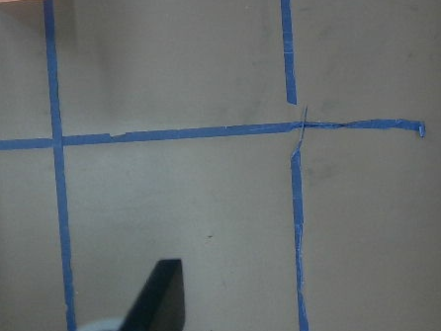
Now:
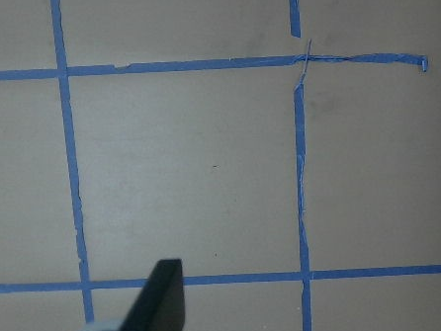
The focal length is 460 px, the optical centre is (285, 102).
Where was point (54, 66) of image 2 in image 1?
[49, 136]
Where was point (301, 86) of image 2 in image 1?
[297, 153]
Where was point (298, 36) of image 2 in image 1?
[294, 103]
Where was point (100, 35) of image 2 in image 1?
[96, 104]
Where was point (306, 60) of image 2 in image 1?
[302, 127]
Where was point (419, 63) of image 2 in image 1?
[416, 129]
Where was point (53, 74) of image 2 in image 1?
[48, 144]
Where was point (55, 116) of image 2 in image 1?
[49, 186]
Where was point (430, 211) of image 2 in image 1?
[434, 281]
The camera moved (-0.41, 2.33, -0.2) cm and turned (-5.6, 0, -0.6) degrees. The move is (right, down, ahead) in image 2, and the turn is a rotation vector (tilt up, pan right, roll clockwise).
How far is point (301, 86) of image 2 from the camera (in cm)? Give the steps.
In image 1: (297, 153)
Lens distortion: small
Corrected for the turn = (297, 153) rotated by (5.6, 0, 0.6) degrees = (297, 108)
Disparity in y = 108 - 86 = 22 px
Pixels from centre = 108 - 102 = 6 px
Depth = (focal length * move down - pixels from centre * move ahead) / disparity = (460 * 2.33 - 6 * (-0.2)) / 22 = (1071.8 - (-1.2)) / 22 = 1073 / 22 = 48.8 cm
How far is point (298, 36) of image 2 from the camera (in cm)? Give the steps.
In image 1: (294, 103)
Lens distortion: small
Corrected for the turn = (294, 103) rotated by (5.6, 0, 0.6) degrees = (294, 58)
Disparity in y = 58 - 36 = 22 px
Pixels from centre = 58 - 102 = -44 px
Depth = (focal length * move down - pixels from centre * move ahead) / disparity = (460 * 2.33 - (-44) * (-0.2)) / 22 = (1071.8 - 8.8) / 22 = 1063 / 22 = 48.3 cm
